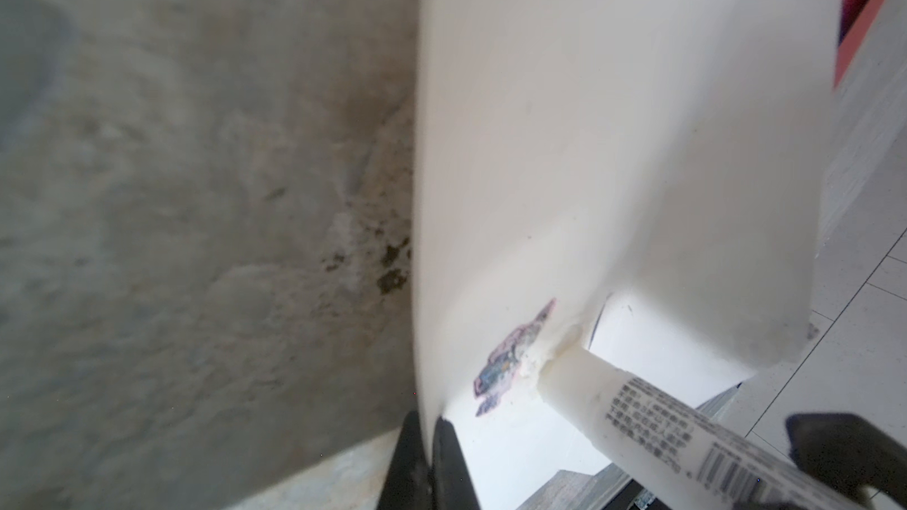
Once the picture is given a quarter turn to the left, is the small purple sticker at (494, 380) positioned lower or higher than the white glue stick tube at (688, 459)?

Lower

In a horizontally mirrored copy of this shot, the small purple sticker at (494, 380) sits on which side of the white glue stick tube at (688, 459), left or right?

Right

